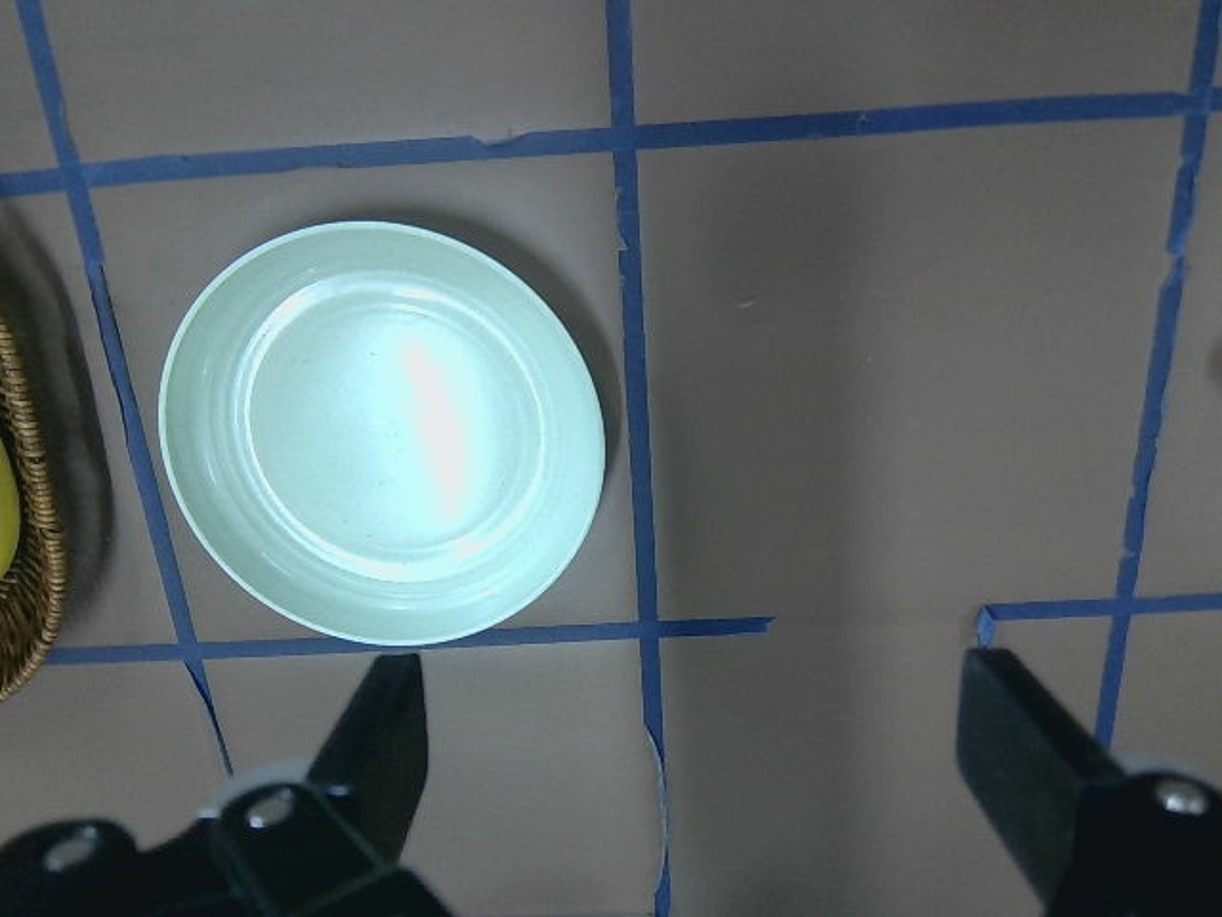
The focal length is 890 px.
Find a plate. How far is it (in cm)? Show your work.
Position in the image: (379, 421)
Endpoints: (193, 307), (570, 559)
Apparent size = √((570 − 193)² + (559 − 307)²) = 453 px
Physical size ≈ 19.5 cm
Distance = focal length × physical size ÷ apparent size = 890 × 19.5 ÷ 453 = 38.3 cm
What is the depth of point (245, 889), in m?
0.09
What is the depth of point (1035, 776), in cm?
11.8
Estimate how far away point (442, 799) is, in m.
0.49
